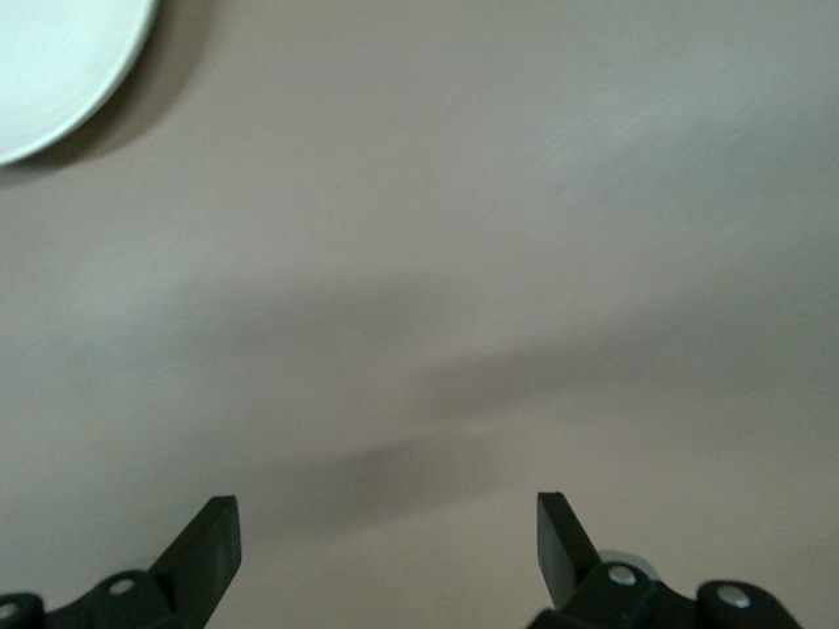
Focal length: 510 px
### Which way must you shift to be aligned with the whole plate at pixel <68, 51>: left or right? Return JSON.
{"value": "left"}

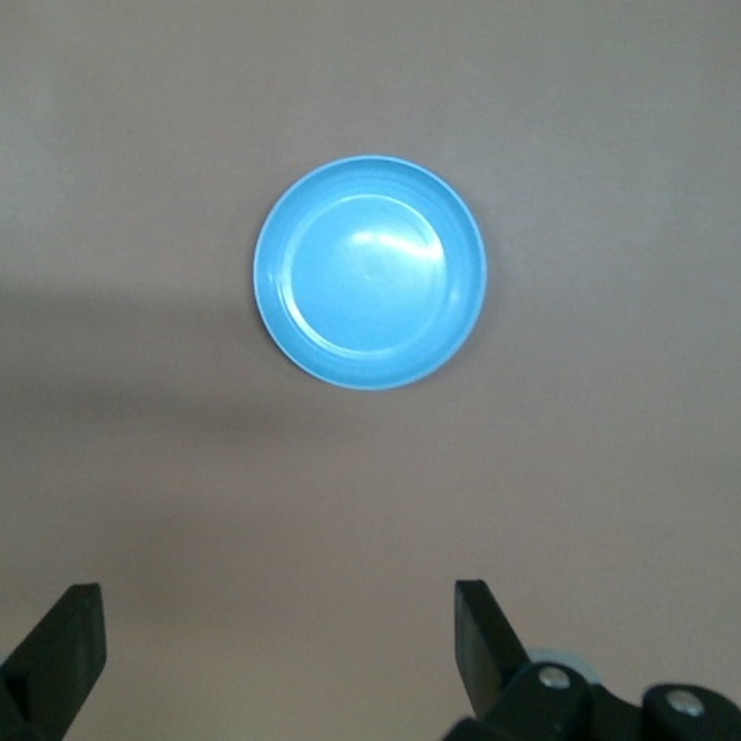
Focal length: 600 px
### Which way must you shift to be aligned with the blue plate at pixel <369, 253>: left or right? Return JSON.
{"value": "right"}

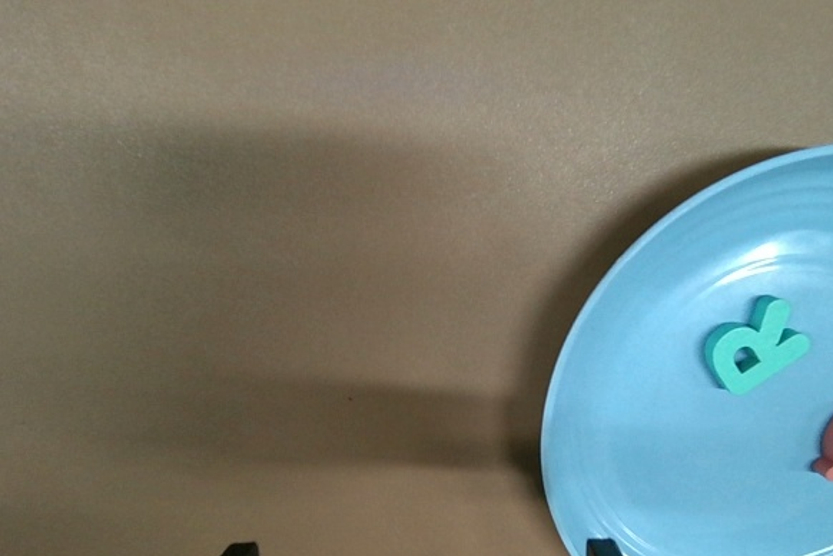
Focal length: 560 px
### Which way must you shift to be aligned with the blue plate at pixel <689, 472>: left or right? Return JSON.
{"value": "right"}

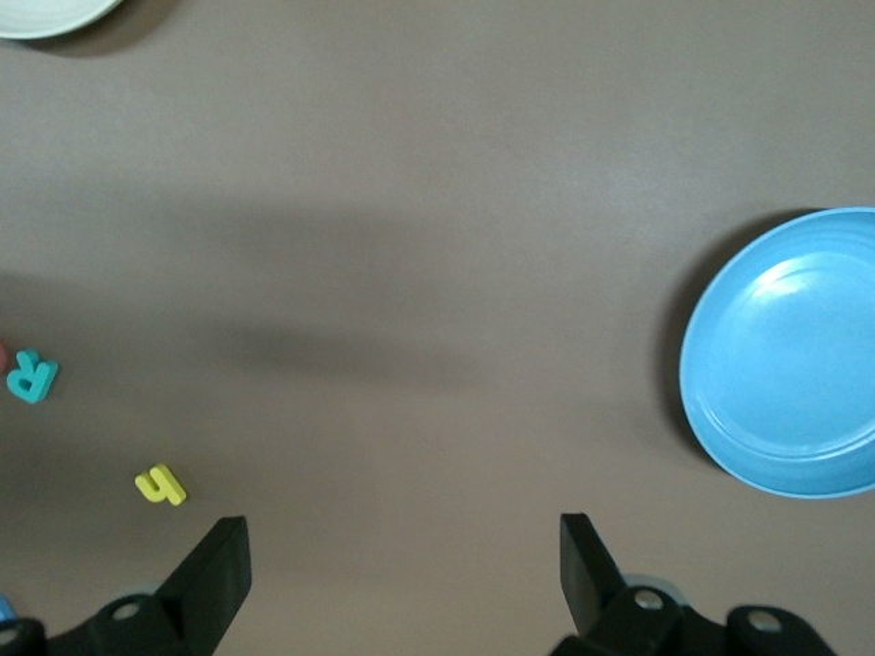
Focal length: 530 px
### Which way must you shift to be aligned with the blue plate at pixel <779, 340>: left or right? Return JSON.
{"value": "right"}

